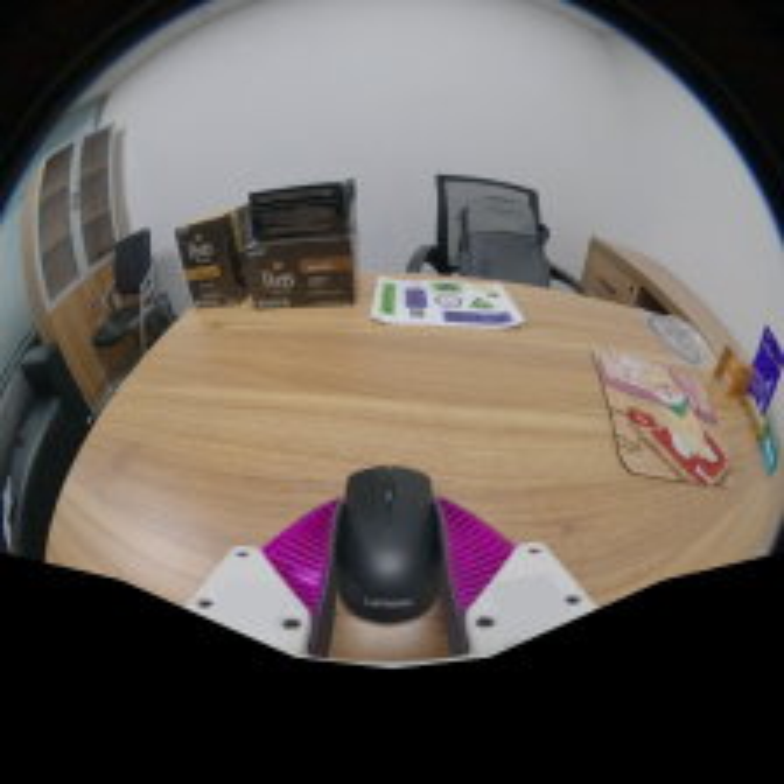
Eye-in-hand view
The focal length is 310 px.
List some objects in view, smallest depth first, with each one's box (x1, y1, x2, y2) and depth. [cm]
1. brown cardboard box: [175, 206, 248, 308], 34.0 cm
2. brown cardboard box: [245, 231, 357, 308], 36.6 cm
3. white paper sheet: [371, 276, 525, 329], 41.1 cm
4. black office chair: [406, 175, 584, 294], 90.8 cm

